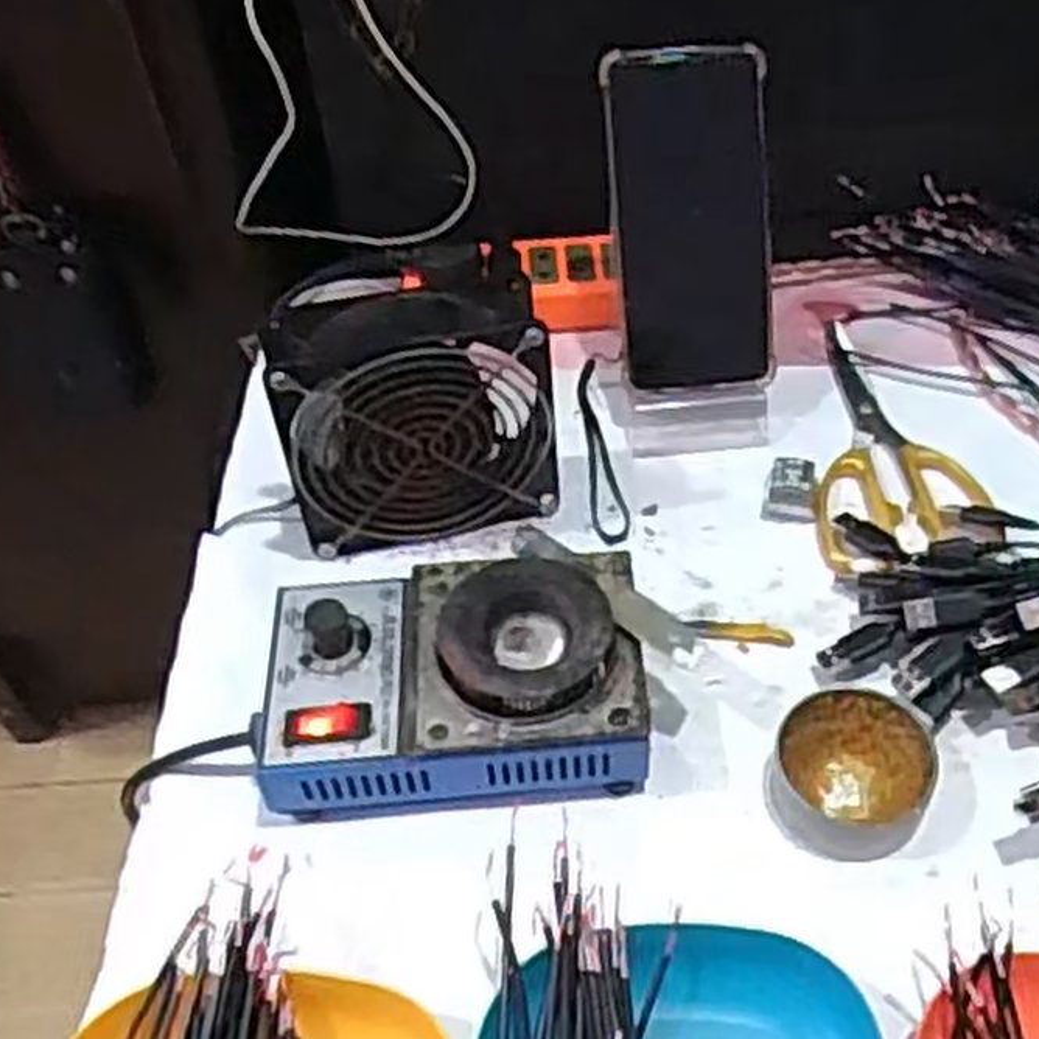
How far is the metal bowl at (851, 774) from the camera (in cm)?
50.4
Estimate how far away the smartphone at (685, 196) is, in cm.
62.1
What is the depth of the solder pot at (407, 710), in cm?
50.2
